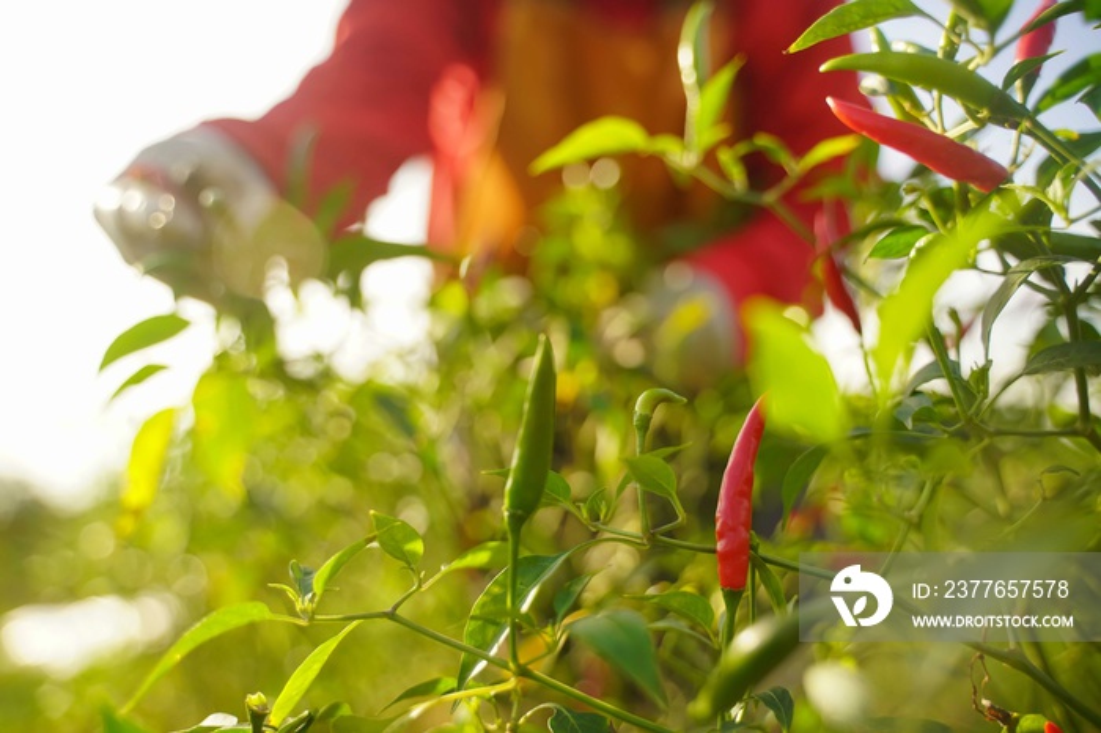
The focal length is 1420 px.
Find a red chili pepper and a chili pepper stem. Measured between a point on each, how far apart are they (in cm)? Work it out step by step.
Red chili pepper: pixel (738, 504), depth: about 39.4 cm
Chili pepper stem: pixel (513, 589), depth: about 37.3 cm
Offset across the image: about 6.5 cm
Depth offset = 39.4 - 37.3 = 2.1 cm
Total distance = sqrt(offset across the image^2 + depth offset^2) = sqrt(6.5^2 + 2.1^2) = 6.8 cm
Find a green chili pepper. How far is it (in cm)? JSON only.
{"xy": [936, 81], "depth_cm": 38.7}
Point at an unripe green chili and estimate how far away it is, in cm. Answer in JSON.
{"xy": [527, 474], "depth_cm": 37.3}
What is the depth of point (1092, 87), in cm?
44.5
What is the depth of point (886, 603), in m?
0.403
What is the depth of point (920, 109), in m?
0.445
